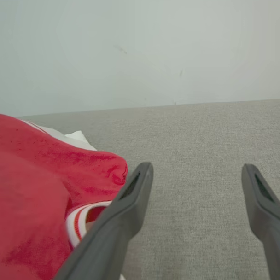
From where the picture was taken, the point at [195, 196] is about 21.1cm away.
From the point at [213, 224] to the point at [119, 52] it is 60.0cm.
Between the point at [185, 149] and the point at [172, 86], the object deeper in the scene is the point at [172, 86].
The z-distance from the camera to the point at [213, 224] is 18.2cm.
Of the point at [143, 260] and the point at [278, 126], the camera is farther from the point at [278, 126].
